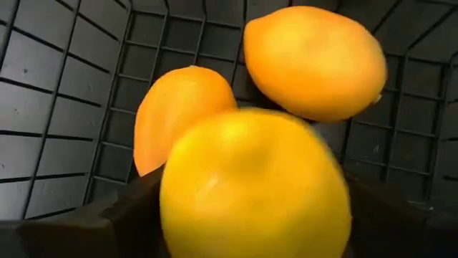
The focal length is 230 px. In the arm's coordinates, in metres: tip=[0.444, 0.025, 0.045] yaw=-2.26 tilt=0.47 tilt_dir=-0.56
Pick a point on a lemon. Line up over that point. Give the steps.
Lemon: at (255, 187)
Going straight down, the gripper lands at: (252, 171)
Offset right in the picture ~ 0.001 m
Offset up in the picture ~ -0.002 m
Picture right, in the arm's axes = (cos(yaw), sin(yaw)) = (cos(-2.26), sin(-2.26)) = (-0.636, -0.772)
Picture up, in the arm's axes = (-sin(yaw), cos(yaw)) = (0.772, -0.636)
Move = offset right * picture right + offset up * picture up = 0.001 * (-0.636, -0.772) + (-0.002) * (0.772, -0.636) = (-0.002, 0.001) m
Goal = tip + move = (0.444, 0.025) + (-0.002, 0.001) = (0.442, 0.026) m
Length of the move = sqrt((-0.002)**2 + 0.001**2) = 0.002 m
Already lined up (within 0.02 m)? 0.002 < 0.02, so yes
